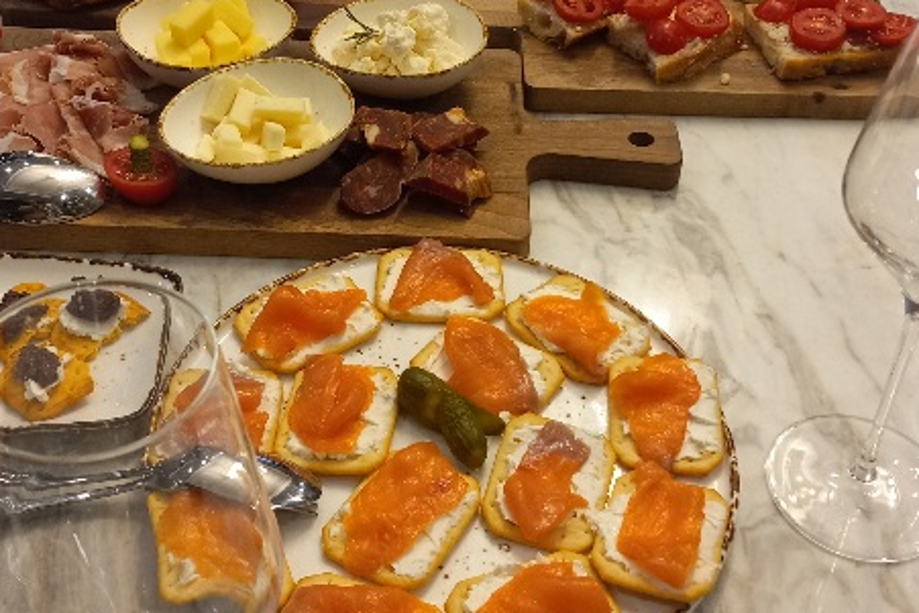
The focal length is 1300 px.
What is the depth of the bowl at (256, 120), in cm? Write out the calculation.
Endpoints: (163, 145), (353, 98)
Physical span ≈ 11.0 cm
Span in the image = √((353 - 163)² + (145 - 98)²) = 196 px
Distance from the camera = focal length · physical span / span in the image = 1300 · 11.0 / 196 = 73.0 cm
